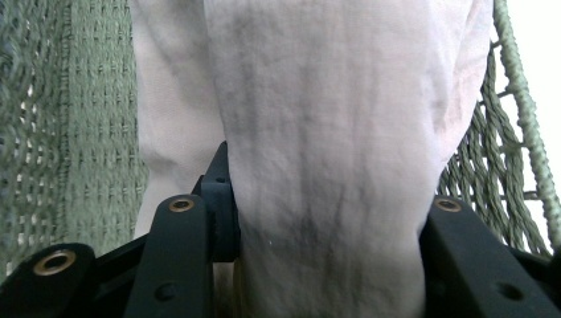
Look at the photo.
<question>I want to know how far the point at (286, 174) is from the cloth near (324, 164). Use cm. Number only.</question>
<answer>1.0</answer>
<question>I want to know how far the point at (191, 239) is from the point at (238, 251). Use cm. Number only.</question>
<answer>2.3</answer>
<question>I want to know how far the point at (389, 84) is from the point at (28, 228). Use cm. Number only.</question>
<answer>20.8</answer>
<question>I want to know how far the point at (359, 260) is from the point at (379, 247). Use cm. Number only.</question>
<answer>0.5</answer>
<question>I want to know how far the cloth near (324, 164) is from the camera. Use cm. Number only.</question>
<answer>6.5</answer>
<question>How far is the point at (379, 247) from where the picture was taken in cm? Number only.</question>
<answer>6.4</answer>
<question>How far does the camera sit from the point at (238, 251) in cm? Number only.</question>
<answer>8.3</answer>
